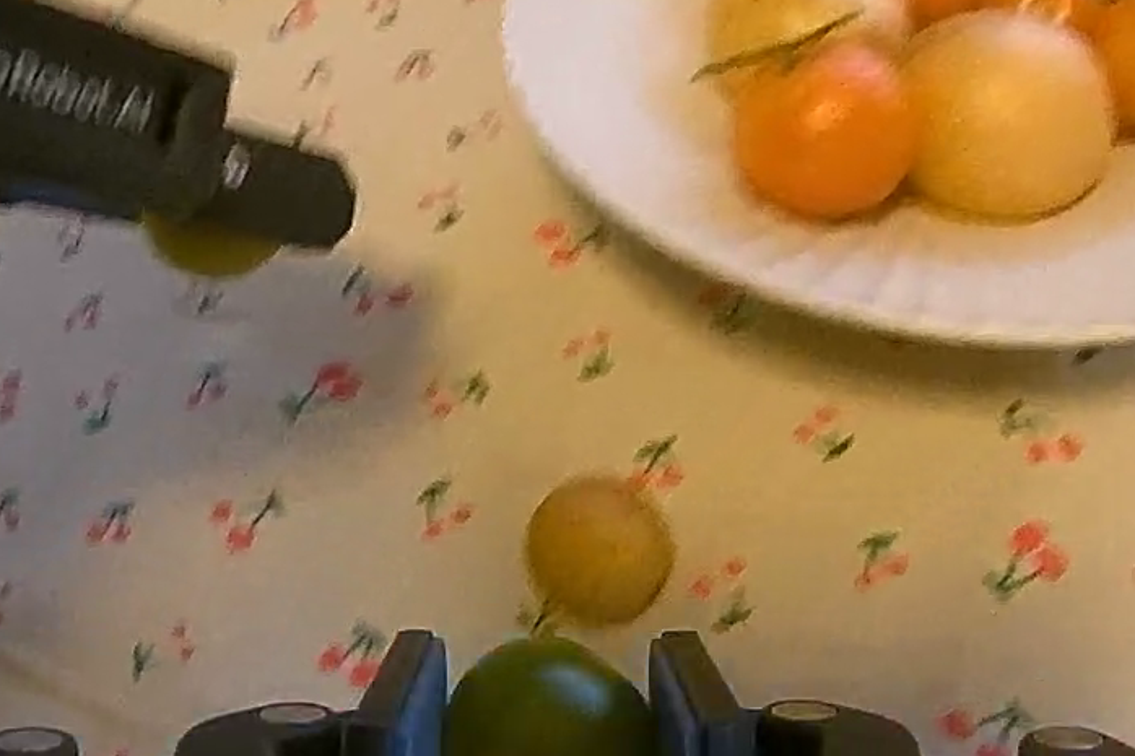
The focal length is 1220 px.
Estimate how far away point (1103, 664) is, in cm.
19.8
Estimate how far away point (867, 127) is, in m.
0.223
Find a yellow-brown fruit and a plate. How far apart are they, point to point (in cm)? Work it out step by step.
Yellow-brown fruit: at (599, 547), depth: about 20.9 cm
Plate: at (602, 155), depth: about 24.2 cm
Offset across the image: about 7.4 cm
Depth offset = 24.2 - 20.9 = 3.3 cm
Straight-line distance = sqrt(offset across the image^2 + depth offset^2) = sqrt(7.4^2 + 3.3^2) = 8.1 cm
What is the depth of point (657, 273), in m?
0.271
